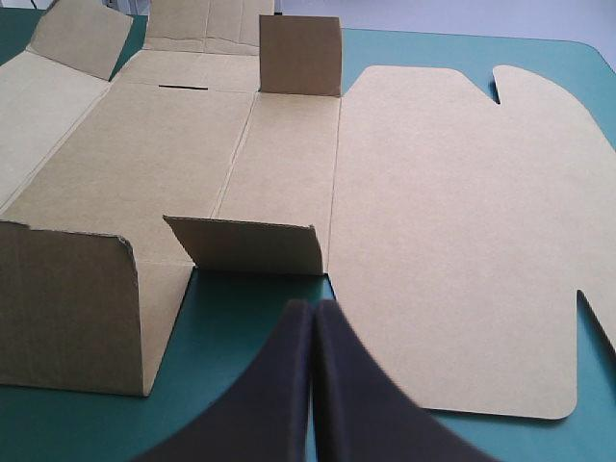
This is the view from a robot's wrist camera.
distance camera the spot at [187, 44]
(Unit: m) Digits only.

0.621

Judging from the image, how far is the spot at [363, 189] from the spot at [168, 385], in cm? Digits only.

23.1

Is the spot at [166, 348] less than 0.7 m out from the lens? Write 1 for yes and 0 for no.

1

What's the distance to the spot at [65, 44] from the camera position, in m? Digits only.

0.533

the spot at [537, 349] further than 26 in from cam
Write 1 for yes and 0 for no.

0

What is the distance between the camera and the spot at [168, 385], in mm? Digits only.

285

